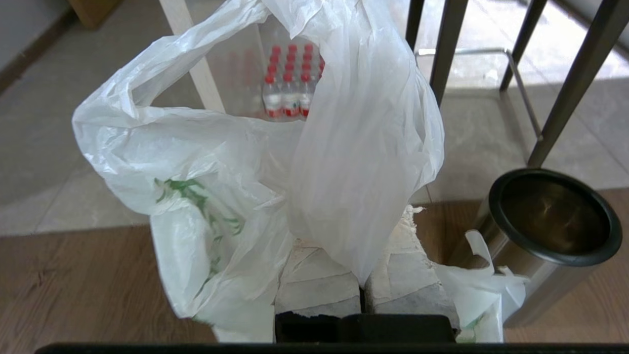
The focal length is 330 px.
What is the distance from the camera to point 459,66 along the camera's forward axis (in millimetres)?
1440

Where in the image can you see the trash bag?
[236,166]

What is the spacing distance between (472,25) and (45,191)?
2.022m

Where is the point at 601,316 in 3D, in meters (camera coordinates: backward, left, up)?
(-0.757, -0.678, -0.329)

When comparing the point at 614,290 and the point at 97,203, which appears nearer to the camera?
the point at 614,290

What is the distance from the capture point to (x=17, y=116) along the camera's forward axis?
4.752 ft

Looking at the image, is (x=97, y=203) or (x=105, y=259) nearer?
(x=105, y=259)

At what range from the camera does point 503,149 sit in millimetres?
1105

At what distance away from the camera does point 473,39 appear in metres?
1.596

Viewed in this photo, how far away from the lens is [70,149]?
4.172 ft

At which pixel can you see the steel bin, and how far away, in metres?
(552,223), 0.645 metres

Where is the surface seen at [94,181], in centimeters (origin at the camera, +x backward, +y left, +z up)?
(-114.6, 76.8, -1.5)

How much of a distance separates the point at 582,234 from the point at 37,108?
199.8 cm

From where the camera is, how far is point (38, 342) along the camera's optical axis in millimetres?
801

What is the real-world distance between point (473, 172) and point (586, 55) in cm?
41.4

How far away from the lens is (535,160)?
1011mm

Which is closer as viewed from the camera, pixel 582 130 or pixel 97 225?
pixel 97 225

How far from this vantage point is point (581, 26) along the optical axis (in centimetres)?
161.2

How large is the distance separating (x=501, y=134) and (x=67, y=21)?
2.487 metres
